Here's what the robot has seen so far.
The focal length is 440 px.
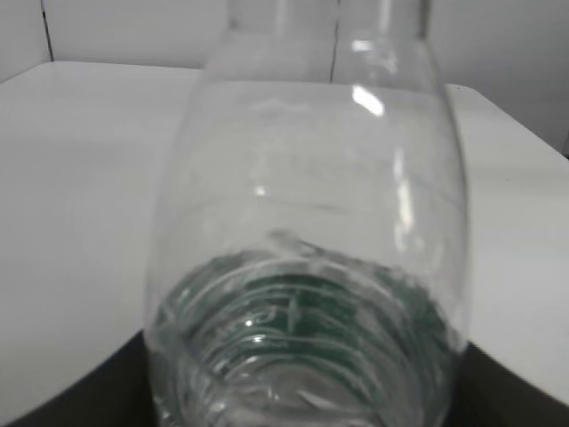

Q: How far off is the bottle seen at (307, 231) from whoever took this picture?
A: about 29.2 cm
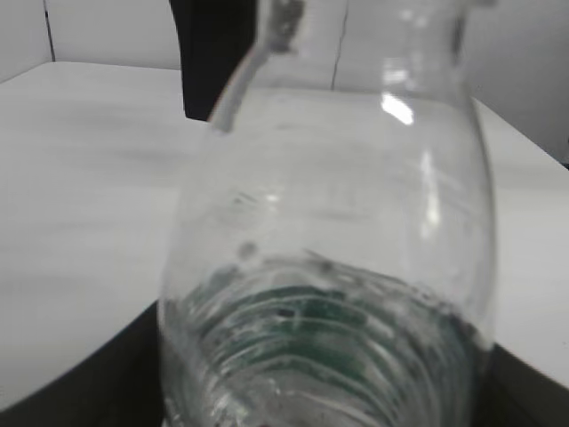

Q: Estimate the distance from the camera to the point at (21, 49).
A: about 54.9 cm
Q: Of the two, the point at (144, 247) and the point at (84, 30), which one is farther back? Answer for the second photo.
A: the point at (84, 30)
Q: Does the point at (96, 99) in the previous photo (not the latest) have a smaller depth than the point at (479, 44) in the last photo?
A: yes
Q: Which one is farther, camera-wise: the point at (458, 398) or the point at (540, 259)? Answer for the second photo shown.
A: the point at (540, 259)
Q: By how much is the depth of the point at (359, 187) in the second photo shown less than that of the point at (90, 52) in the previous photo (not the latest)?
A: 24.9 cm
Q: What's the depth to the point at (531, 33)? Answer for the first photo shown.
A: about 59.8 cm
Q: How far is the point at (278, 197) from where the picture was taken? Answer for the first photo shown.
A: about 32.5 cm
